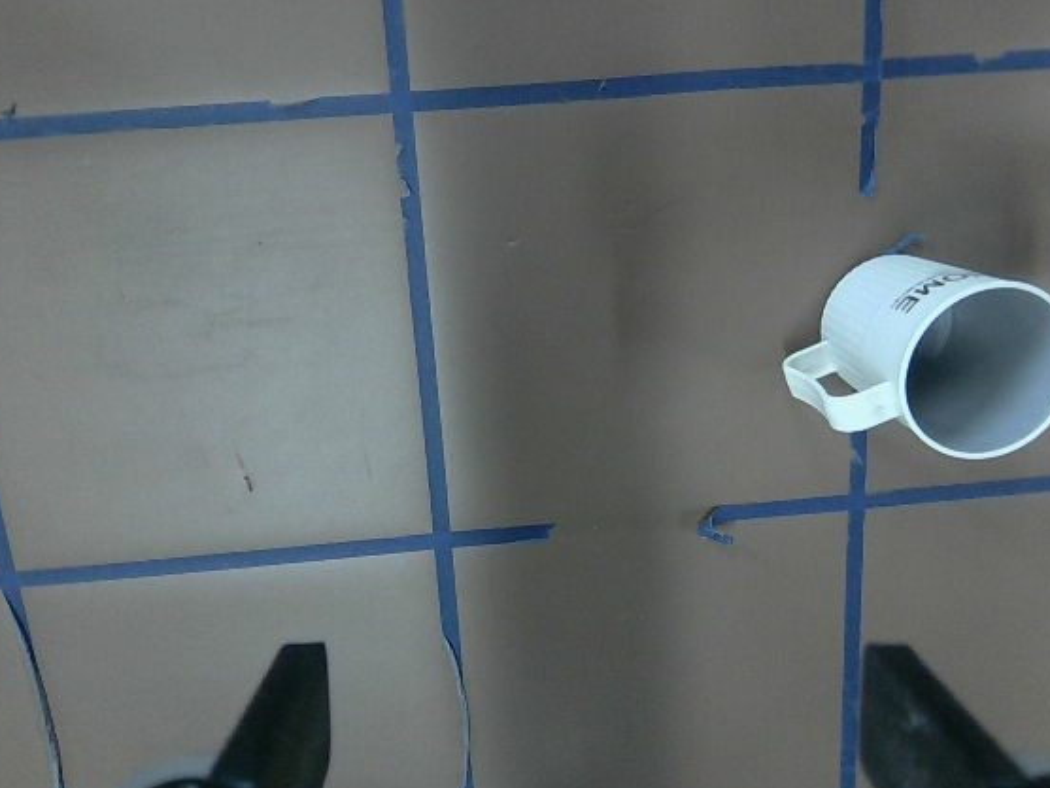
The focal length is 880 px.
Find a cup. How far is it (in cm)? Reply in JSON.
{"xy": [962, 356], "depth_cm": 45.6}
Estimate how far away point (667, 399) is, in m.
0.487
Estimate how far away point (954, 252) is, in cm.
47.9
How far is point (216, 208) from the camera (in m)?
0.444
